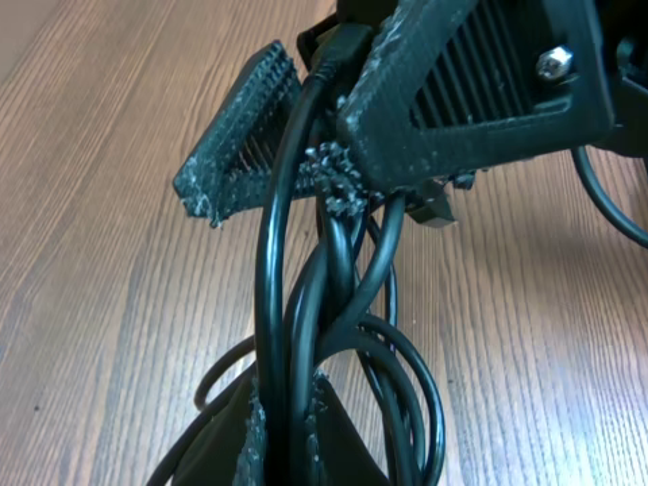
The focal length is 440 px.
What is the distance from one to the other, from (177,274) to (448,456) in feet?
0.893

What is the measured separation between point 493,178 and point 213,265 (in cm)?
29.3

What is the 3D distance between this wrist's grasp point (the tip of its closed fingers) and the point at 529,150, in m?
0.078

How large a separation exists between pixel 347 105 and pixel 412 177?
0.019m

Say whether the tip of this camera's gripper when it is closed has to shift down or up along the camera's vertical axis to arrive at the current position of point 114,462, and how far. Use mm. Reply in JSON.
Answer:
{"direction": "down", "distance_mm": 134}

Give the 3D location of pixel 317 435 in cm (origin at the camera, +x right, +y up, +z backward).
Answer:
(-0.1, -3.1, -7.0)

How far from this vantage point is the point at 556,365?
1.207ft

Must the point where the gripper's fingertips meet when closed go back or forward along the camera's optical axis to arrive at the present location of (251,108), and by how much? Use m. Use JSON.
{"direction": "forward", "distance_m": 0.060}

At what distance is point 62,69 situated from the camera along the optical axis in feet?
1.755

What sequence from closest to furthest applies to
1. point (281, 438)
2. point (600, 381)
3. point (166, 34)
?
point (281, 438)
point (600, 381)
point (166, 34)

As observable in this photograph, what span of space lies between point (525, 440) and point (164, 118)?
0.474m

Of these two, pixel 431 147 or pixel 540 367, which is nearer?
pixel 431 147

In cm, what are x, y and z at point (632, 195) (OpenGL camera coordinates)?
(30.3, 4.7, -45.1)

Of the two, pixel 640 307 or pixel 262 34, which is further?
pixel 262 34

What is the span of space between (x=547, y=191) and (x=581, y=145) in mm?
379

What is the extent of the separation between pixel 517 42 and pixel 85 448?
14.96 inches

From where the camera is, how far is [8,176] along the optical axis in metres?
0.451

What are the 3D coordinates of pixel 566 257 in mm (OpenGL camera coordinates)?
(221, -13, -417)

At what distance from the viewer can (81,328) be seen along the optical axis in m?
0.372

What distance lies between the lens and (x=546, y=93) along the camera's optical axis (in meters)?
0.105

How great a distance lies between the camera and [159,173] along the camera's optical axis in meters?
0.456

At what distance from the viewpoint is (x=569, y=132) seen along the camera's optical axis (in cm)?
10.7

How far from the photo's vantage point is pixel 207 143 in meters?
0.143

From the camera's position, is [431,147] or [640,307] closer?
[431,147]

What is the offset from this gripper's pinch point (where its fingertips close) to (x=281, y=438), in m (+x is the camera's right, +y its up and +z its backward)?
(0.000, -0.002, 0.015)

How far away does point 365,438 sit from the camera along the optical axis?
33.7cm

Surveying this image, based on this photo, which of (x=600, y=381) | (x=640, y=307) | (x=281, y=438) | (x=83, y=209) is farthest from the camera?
(x=83, y=209)
